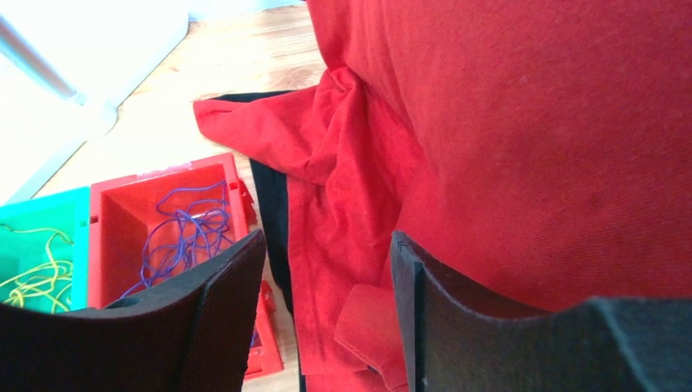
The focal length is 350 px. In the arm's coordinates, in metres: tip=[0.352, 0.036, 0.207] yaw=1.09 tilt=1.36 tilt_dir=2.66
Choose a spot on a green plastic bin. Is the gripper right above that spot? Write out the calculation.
Green plastic bin: pixel (59, 211)
Going straight down, the gripper lands at: (337, 311)
Error right in the picture: about -0.230 m
Error up in the picture: about 0.069 m
Picture right, in the arm's axes = (cos(yaw), sin(yaw)) = (cos(1.09), sin(1.09)) = (0.462, 0.887)
Picture up, in the arm's axes = (-sin(yaw), cos(yaw)) = (-0.887, 0.462)
Move = error right * picture right + error up * picture up = -0.230 * (0.462, 0.887) + 0.069 * (-0.887, 0.462) = (-0.167, -0.172) m
Target = tip + move = (0.352, 0.036) + (-0.167, -0.172) = (0.185, -0.136) m
Length of the move = sqrt((-0.167)^2 + (-0.172)^2) = 0.240 m
Lined up (within 0.02 m)? 0.240 >= 0.02, so no
